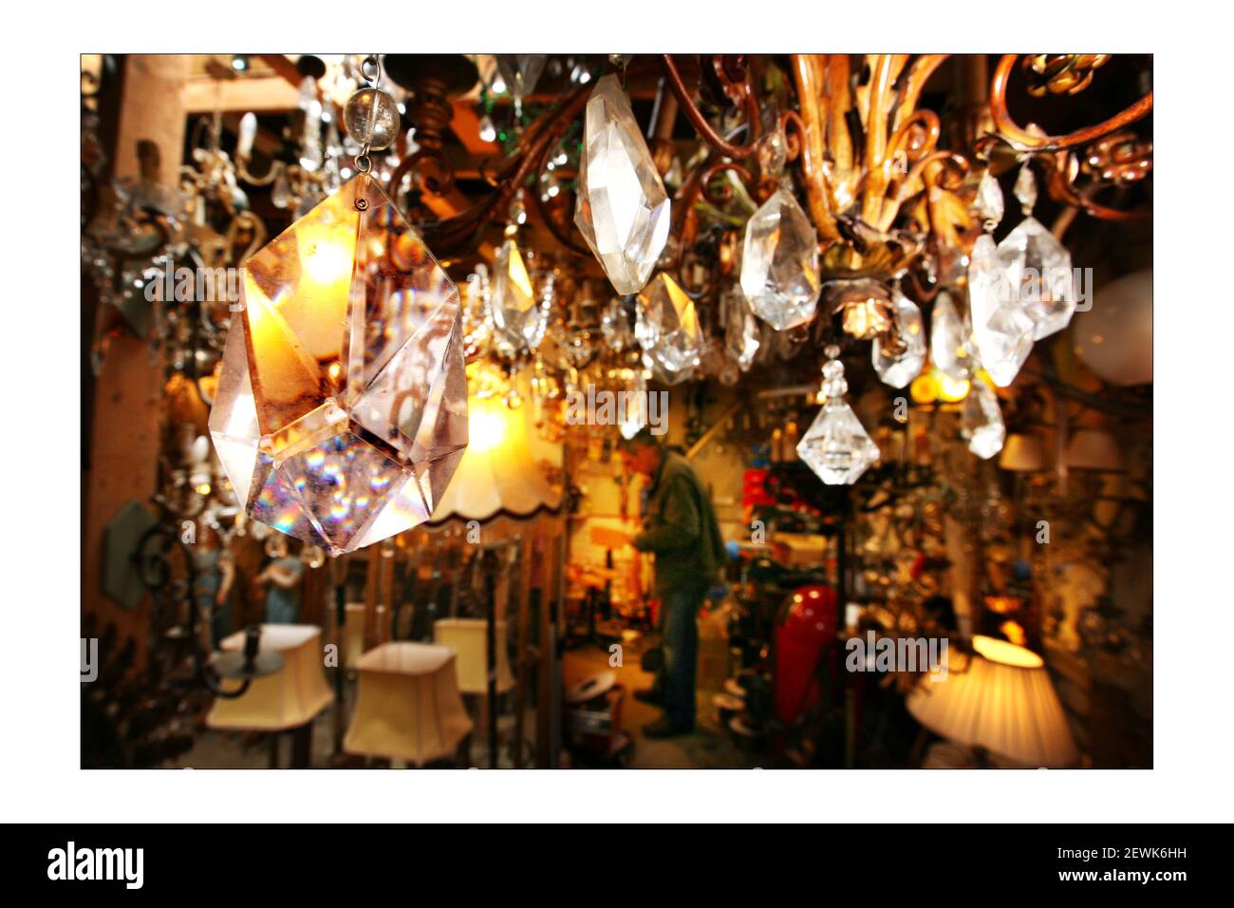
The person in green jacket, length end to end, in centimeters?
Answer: 172 centimeters
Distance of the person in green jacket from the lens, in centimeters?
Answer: 409 centimeters
